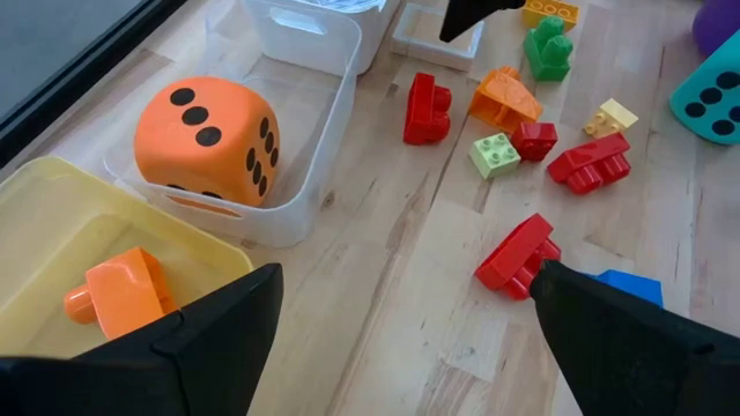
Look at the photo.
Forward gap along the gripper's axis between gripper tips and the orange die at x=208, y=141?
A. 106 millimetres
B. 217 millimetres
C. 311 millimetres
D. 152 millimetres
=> D
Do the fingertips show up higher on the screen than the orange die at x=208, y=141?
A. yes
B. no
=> B
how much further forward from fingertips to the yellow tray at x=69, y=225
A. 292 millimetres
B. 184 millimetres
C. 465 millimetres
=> B
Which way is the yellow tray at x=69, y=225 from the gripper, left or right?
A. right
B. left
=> B
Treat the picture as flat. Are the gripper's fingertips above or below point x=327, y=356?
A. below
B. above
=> B
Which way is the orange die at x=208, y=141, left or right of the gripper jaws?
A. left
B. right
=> A
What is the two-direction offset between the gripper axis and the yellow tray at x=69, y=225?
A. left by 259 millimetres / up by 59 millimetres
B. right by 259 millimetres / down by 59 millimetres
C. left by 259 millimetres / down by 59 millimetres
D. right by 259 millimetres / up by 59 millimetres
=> C
